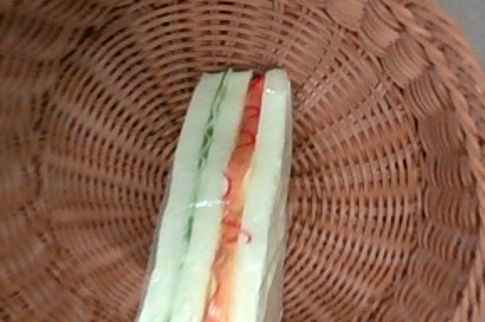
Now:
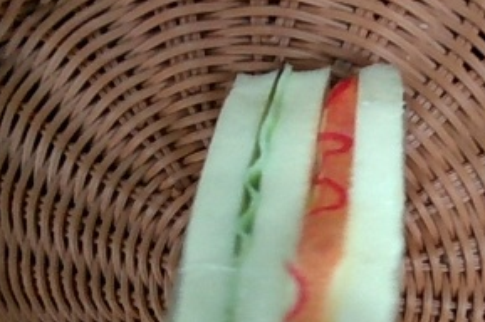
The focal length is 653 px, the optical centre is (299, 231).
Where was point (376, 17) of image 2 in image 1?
[280, 41]
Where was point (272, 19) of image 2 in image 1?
[223, 42]
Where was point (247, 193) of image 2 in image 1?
[205, 137]
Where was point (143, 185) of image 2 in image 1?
[152, 135]
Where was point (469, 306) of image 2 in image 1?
[337, 207]
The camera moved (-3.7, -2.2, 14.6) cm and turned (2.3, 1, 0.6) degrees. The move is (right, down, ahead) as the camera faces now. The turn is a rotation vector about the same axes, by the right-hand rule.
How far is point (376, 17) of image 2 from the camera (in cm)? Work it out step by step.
In image 1: (280, 41)
Lens distortion: small
With the camera's turn undone = (280, 41) rotated by (-2.3, -1, -0.6) degrees = (267, 69)
Shift in x = 267 - 376 = -109 px
Pixels from centre = 267 - 299 = -32 px
Depth = (focal length · move right - pixels from centre · move ahead) / shift = (653 · (-3.7) - (-32) · 14.6) / (-109) = (-2416.1 - (-467.2)) / (-109) = -1948.9 / (-109) = 17.9 cm
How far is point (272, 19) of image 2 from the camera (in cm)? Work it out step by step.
In image 1: (223, 42)
Lens distortion: small
With the camera's turn undone = (223, 42) rotated by (-2.3, -1, -0.6) degrees = (210, 71)
Shift in x = 210 - 272 = -62 px
Pixels from centre = 210 - 299 = -89 px
Depth = (focal length · move right - pixels from centre · move ahead) / shift = (653 · (-3.7) - (-89) · 14.6) / (-62) = (-2416.1 - (-1299.4)) / (-62) = -1116.7 / (-62) = 18.0 cm
